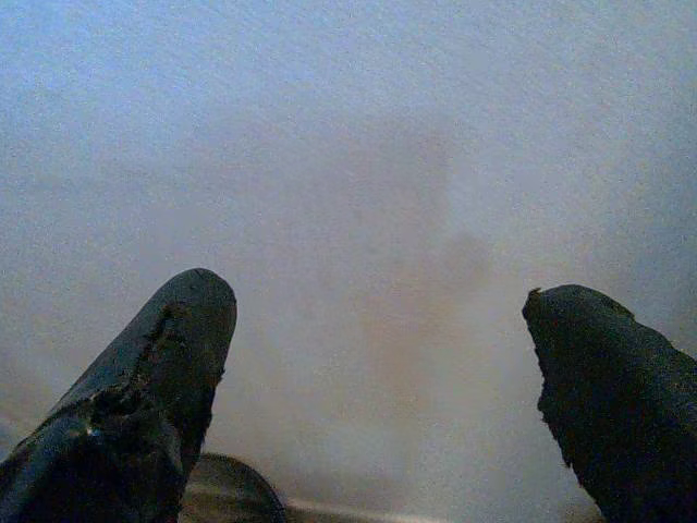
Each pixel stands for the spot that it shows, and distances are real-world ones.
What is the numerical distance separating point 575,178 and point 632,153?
0.025 metres

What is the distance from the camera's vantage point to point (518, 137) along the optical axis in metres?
0.201

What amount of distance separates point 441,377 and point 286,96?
0.240 meters

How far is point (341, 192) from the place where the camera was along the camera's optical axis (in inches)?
9.19

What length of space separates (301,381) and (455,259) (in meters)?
0.204

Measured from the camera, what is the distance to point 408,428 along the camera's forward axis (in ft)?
1.382

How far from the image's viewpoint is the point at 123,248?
0.295 m

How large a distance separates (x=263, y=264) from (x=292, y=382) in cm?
15.5

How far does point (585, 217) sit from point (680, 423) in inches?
6.95

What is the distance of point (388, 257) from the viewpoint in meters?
0.260

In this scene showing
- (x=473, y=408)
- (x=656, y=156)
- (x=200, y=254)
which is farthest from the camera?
(x=473, y=408)

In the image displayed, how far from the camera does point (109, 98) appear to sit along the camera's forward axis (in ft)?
0.735

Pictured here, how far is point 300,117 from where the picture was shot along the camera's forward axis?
211 mm

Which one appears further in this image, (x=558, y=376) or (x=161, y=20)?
(x=161, y=20)

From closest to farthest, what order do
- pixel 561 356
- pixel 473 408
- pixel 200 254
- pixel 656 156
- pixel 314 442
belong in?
pixel 561 356
pixel 656 156
pixel 200 254
pixel 473 408
pixel 314 442

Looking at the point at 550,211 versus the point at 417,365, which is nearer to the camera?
the point at 550,211

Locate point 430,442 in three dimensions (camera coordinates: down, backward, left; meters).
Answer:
(0.185, -0.437, -0.081)

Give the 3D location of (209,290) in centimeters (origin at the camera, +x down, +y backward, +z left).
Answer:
(0.7, -9.3, 2.9)

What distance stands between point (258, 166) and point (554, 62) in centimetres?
14.6

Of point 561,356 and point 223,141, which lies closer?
point 561,356

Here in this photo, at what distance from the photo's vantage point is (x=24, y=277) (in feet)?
1.114

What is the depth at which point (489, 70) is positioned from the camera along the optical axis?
190 mm

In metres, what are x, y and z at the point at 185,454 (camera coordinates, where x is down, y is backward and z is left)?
(0.031, -0.070, 0.026)
